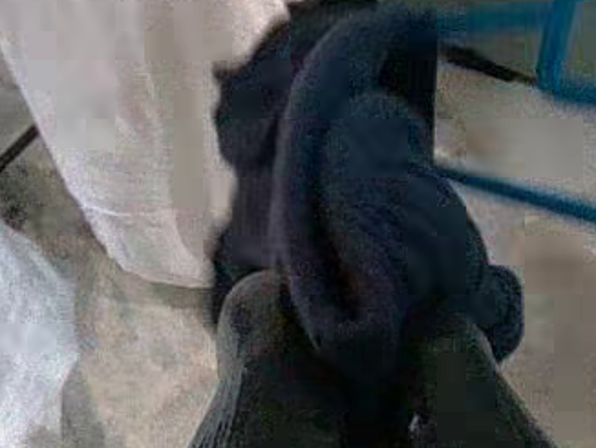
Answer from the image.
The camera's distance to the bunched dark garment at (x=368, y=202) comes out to 7.8 cm.
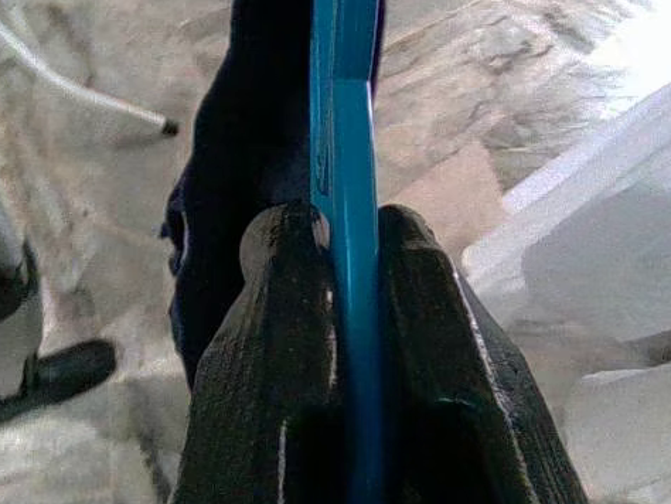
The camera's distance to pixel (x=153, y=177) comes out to 98.0 cm.
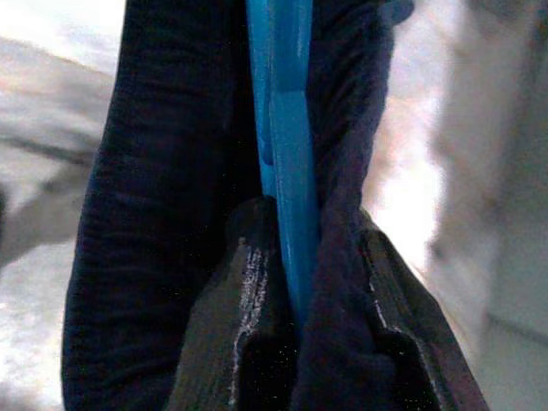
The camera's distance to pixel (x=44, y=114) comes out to 62.5 cm.
